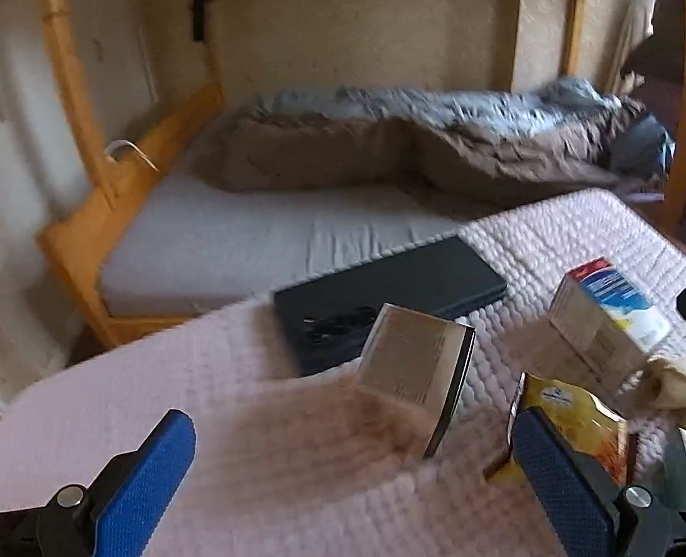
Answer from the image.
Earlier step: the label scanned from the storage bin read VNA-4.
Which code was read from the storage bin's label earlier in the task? The code read from the storage bin's label was VNA-4.
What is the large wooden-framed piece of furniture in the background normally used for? Sleeping or resting
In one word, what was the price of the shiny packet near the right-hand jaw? Unknown
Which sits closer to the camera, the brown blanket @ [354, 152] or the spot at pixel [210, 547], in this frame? The spot at pixel [210, 547].
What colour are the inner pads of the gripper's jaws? Blue
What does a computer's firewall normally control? Incoming and outgoing network traffic
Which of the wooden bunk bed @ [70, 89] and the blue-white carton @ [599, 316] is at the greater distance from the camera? The wooden bunk bed.
